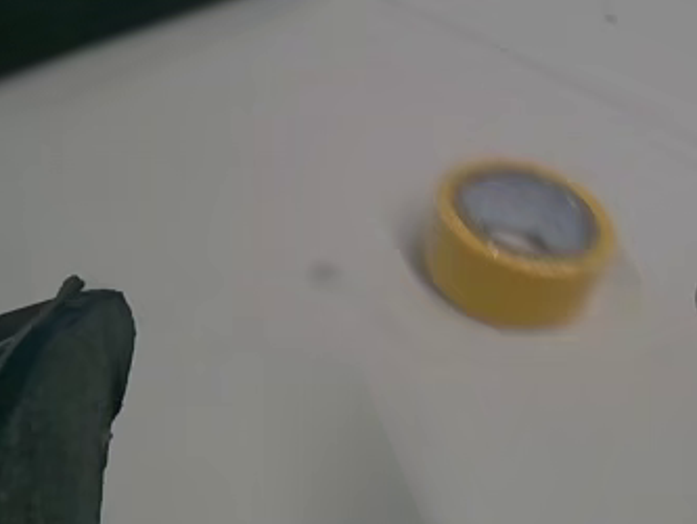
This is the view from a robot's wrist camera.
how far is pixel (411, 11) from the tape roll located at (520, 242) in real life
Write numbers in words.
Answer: Sixteen centimetres.
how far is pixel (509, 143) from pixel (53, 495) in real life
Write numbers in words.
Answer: Twenty-one centimetres.
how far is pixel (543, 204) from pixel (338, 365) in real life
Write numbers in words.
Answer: Seven centimetres.
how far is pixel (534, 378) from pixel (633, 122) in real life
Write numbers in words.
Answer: Thirteen centimetres.
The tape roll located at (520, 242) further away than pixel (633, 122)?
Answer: No.
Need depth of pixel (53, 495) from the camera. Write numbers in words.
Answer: Seven centimetres.
